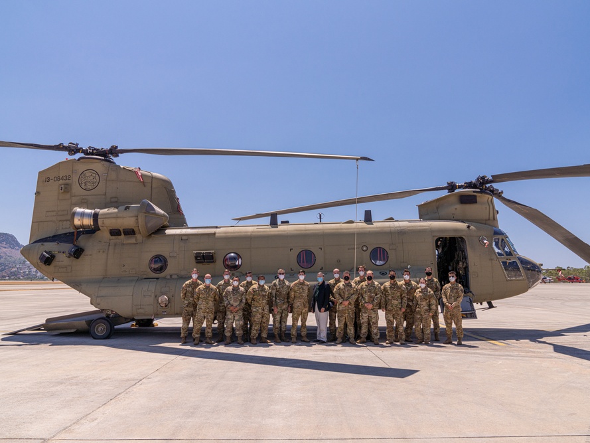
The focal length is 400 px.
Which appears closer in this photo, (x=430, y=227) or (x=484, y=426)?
(x=484, y=426)

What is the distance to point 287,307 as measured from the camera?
1056 centimetres

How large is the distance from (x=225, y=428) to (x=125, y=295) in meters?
8.41

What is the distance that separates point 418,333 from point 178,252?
24.1ft

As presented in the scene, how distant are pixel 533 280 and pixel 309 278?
696 cm

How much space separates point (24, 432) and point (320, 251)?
861cm

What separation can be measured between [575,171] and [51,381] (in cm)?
1173

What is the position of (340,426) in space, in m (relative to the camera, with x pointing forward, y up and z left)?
(4.40, -2.28, -0.51)

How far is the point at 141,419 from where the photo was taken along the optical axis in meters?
4.72

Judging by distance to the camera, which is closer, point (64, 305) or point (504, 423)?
point (504, 423)

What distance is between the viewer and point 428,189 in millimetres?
12812

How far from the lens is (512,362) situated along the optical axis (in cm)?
748

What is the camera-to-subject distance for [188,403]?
5303 millimetres

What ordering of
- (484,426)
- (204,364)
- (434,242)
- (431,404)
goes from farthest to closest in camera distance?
1. (434,242)
2. (204,364)
3. (431,404)
4. (484,426)

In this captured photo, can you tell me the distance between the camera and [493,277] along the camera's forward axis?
38.6ft

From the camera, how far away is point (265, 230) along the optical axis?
1255 centimetres

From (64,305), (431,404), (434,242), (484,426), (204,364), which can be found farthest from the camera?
(64,305)

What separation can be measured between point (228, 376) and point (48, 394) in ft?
8.51

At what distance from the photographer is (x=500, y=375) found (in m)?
6.54

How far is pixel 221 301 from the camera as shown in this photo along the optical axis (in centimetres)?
1064

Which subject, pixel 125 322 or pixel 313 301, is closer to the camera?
pixel 313 301

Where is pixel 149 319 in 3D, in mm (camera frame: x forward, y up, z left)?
(13949, -3418, 5038)

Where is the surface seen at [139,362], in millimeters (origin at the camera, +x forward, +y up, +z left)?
(7977, -2810, 3077)
